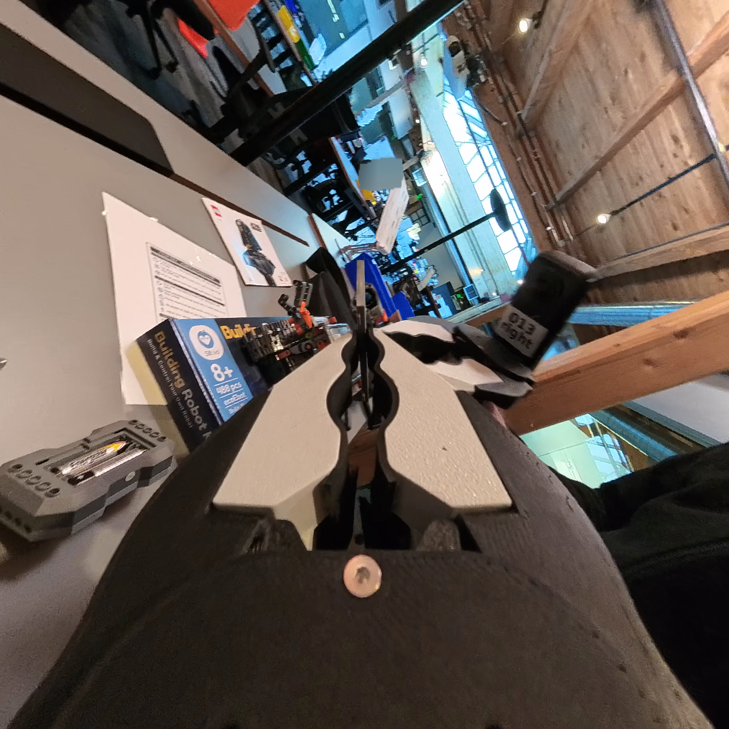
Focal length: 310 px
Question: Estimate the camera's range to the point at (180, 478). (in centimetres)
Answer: Around 6.9 centimetres

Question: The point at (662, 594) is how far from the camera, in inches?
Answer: Around 8.6 inches

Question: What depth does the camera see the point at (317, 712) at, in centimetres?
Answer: Around 3.7 centimetres

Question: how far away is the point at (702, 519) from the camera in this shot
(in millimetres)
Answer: Around 259 millimetres

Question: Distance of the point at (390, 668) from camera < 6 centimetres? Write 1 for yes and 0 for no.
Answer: 1

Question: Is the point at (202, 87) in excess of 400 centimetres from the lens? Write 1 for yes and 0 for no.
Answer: 0

